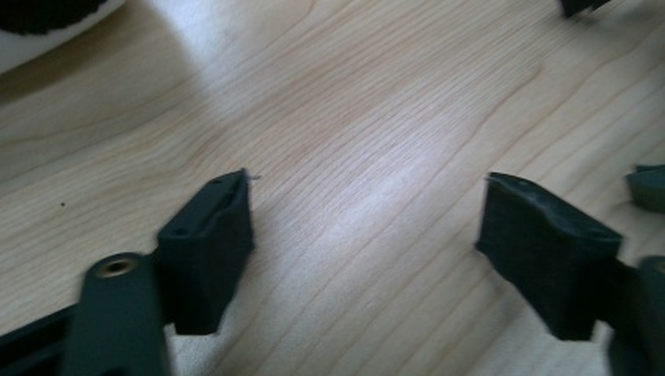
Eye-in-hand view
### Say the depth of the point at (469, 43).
0.146 metres

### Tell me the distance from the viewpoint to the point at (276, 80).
0.134 metres

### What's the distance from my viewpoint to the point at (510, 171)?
0.119 metres

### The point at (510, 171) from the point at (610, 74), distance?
0.071 metres

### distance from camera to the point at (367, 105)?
0.130 metres

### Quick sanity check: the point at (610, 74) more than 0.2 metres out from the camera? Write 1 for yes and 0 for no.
0

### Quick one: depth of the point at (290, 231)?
0.107 metres

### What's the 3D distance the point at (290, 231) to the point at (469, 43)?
0.112 metres

